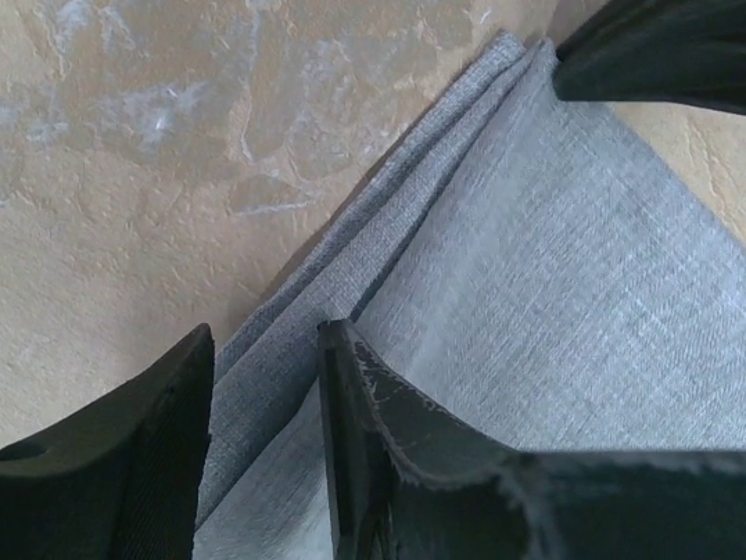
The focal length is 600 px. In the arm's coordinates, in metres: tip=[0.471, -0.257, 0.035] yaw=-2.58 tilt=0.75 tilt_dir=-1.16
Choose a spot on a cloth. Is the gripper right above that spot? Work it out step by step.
Cloth: pixel (528, 265)
Going straight down, the gripper lands at: (270, 319)
Offset right in the image ≈ 0.076 m
Offset up in the image ≈ 0.014 m
Image right, in the arm's axes = (cos(yaw), sin(yaw)) = (cos(-2.58), sin(-2.58)) = (-0.846, -0.533)
Image up, in the arm's axes = (-sin(yaw), cos(yaw)) = (0.533, -0.846)
Move = offset right × image right + offset up × image up = 0.076 × (-0.846, -0.533) + 0.014 × (0.533, -0.846) = (-0.057, -0.052) m
Goal = tip + move = (0.471, -0.257) + (-0.057, -0.052) = (0.414, -0.309) m
Distance to move = √((-0.057)² + (-0.052)²) = 0.077 m
Lined up (within 0.02 m)? 0.077 ≥ 0.02, so no
